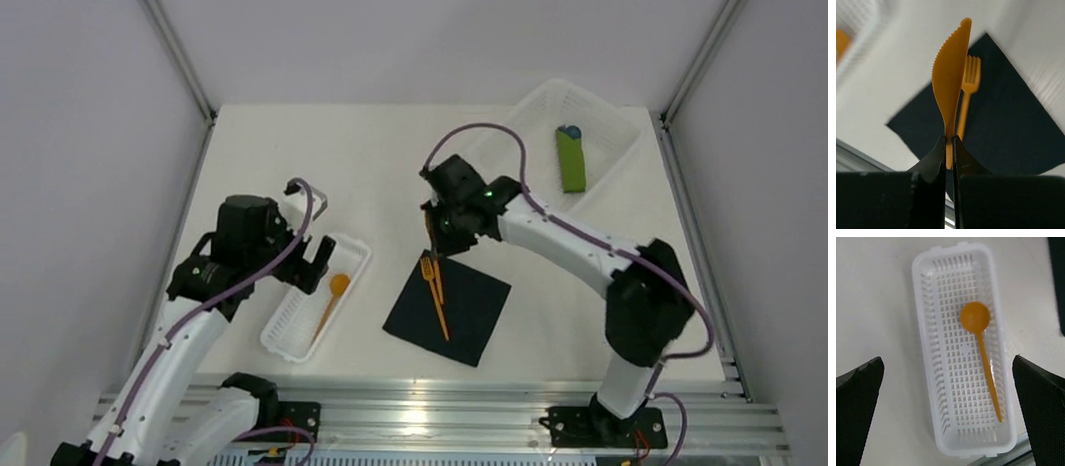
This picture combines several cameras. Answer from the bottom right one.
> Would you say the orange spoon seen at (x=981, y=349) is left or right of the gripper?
Right.
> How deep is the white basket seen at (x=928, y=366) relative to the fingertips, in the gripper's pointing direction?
7.0 centimeters.
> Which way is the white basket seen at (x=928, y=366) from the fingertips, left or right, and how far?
2.6 centimeters to the left.
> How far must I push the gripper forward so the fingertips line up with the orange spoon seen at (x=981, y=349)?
9.8 centimeters.
